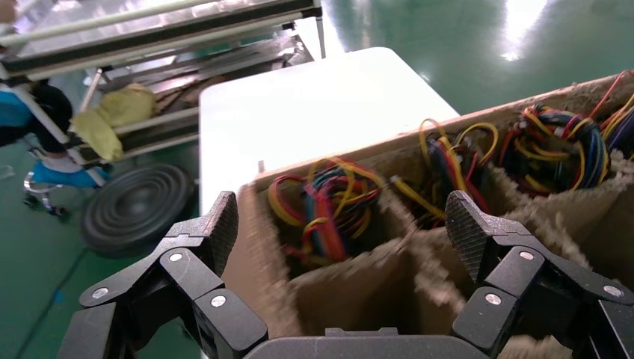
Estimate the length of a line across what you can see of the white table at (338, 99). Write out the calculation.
True span ~ 58.1 cm
Edge pixels: (198, 153), (414, 71)
Apparent span = sqrt((414 - 198)**2 + (153 - 71)**2) = 231 px
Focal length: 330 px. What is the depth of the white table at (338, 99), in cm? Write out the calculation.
Distance = focal length * true span / apparent span = 330 * 58.1 / 231 = 83.0 cm
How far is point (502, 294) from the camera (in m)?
0.08
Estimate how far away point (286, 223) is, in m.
0.25
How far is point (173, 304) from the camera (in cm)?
9.8
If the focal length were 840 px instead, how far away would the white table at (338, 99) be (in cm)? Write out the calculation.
Distance = focal length * true span / apparent span = 840 * 58.1 / 231 = 211.3 cm
